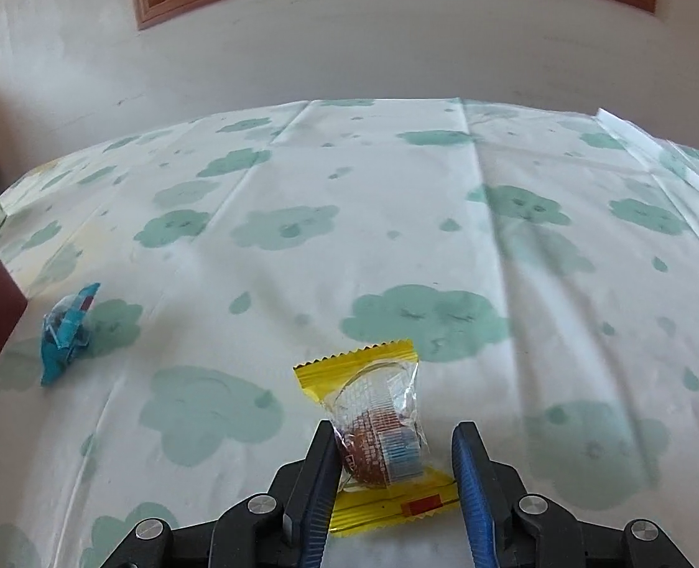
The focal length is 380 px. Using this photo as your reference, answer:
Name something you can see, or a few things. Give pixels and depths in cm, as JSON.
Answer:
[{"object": "yellow-wrapped cake snack", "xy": [375, 440], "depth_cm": 10.1}]

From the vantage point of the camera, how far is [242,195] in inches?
10.60

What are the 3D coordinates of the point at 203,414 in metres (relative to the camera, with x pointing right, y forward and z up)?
(-0.060, 0.141, -0.050)

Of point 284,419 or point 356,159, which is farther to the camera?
point 356,159

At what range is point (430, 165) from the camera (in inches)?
10.68

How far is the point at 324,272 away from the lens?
193mm

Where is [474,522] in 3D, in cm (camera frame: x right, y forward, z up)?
(2.9, 7.4, -5.6)

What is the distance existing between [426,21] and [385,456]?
3.500 feet

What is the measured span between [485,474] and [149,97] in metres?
1.480

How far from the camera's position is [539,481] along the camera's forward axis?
104mm

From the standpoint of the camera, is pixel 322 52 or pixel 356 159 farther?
pixel 322 52

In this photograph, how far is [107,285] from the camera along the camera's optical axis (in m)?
0.216

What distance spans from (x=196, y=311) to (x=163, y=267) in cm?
5.6

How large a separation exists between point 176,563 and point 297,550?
0.028 meters

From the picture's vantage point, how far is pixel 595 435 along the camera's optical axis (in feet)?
0.365

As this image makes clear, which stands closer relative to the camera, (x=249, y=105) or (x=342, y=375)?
(x=342, y=375)

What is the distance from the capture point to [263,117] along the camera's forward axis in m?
0.423

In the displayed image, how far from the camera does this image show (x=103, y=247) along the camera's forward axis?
0.835 feet
